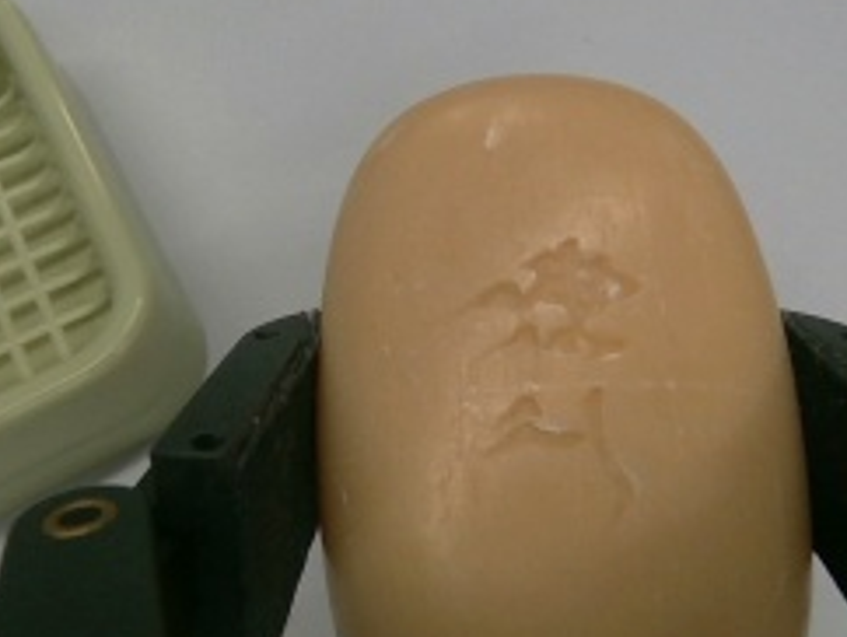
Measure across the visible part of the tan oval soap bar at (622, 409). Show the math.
True size ≈ 5.1 cm
Edge pixels: (323, 409), (796, 409)
Size in the image = 796 - 323 = 473 px
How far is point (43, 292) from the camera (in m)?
0.17
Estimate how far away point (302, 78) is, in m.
0.22
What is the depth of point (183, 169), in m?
0.20
